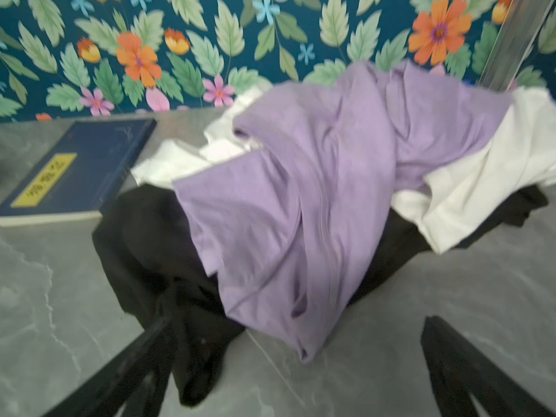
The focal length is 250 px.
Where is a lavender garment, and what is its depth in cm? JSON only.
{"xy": [287, 210], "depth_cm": 21.3}
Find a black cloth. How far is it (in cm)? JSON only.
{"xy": [160, 282], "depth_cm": 19.5}
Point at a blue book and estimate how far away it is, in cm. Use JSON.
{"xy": [76, 178], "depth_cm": 33.2}
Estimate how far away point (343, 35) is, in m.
0.396
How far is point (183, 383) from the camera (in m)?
0.154
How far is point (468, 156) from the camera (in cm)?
23.0
